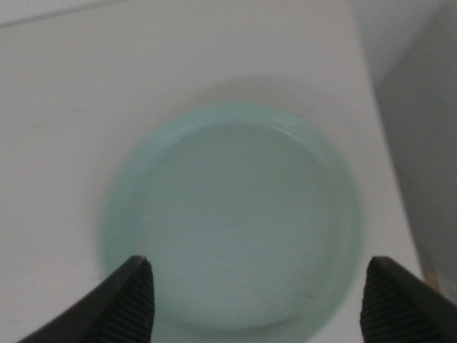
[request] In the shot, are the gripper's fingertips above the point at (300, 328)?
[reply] yes
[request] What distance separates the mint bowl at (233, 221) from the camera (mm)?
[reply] roughly 317 mm
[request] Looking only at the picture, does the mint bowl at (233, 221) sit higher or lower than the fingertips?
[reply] higher
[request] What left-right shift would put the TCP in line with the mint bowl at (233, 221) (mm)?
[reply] left: 7 mm
